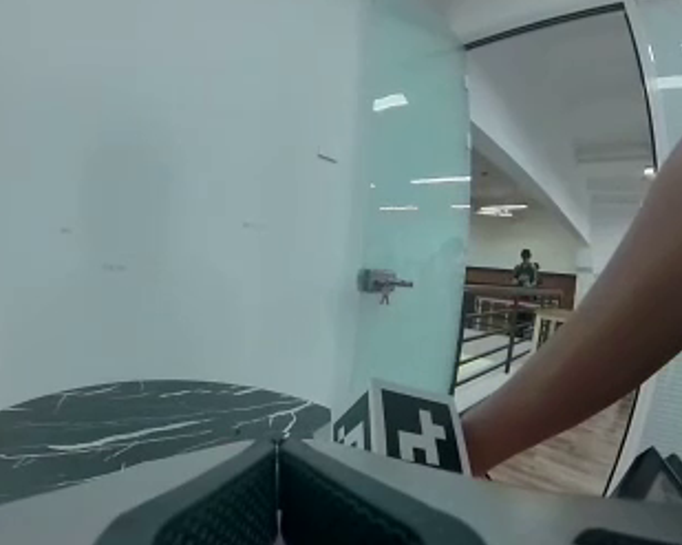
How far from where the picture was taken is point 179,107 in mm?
745

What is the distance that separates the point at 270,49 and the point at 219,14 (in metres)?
0.189

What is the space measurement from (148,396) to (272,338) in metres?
0.420

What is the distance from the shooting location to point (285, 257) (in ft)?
3.295

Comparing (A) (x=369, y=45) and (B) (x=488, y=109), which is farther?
(B) (x=488, y=109)

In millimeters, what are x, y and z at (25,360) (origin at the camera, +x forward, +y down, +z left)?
(513, 195, 678)

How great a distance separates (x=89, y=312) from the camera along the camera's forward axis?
2.036 ft

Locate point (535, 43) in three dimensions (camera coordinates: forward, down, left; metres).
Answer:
(1.990, -1.574, -1.408)

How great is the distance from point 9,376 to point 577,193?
203.50 inches

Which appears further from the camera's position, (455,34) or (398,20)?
(455,34)

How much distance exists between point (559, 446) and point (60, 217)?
291.1 cm

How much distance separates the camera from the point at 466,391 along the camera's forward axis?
9.105ft

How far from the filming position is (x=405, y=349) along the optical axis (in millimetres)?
1413

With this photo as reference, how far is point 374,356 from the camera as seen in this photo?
128.9 centimetres

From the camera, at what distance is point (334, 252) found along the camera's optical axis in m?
1.140

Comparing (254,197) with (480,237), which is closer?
(254,197)

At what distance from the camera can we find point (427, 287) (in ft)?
4.957

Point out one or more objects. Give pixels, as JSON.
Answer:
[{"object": "glass partition", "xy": [422, 208]}]
